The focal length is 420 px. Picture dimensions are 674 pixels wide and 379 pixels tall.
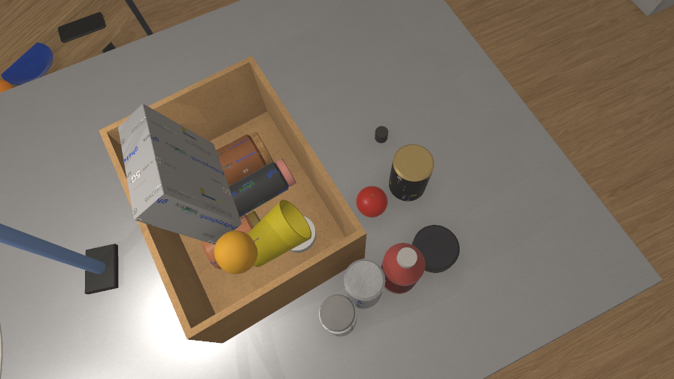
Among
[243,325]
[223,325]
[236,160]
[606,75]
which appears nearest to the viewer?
[223,325]

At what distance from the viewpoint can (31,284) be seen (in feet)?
2.64

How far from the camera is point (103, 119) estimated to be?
0.94m

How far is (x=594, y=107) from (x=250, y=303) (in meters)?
1.75

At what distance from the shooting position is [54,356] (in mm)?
753

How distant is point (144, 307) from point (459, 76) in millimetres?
811

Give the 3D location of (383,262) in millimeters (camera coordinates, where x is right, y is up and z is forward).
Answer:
(76, -120, 684)

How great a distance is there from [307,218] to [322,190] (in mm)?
75

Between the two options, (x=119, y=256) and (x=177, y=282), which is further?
(x=119, y=256)

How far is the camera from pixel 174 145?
65.9 cm

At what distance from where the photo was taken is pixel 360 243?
2.210 feet

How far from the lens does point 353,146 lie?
2.910ft

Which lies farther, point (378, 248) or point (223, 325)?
point (378, 248)

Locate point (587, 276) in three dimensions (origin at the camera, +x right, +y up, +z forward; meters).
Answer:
(0.459, -0.159, 0.766)

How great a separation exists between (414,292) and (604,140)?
4.559 ft

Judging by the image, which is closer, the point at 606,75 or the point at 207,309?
the point at 207,309

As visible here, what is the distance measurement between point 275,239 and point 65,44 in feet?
3.86

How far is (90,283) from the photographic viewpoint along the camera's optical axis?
785 millimetres

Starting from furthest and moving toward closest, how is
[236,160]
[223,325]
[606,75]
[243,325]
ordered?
1. [606,75]
2. [236,160]
3. [243,325]
4. [223,325]

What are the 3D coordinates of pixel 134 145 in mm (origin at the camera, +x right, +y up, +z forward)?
(-307, 67, 632)

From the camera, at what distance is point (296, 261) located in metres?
0.80

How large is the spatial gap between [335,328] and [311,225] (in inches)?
8.72

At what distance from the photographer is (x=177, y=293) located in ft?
2.04
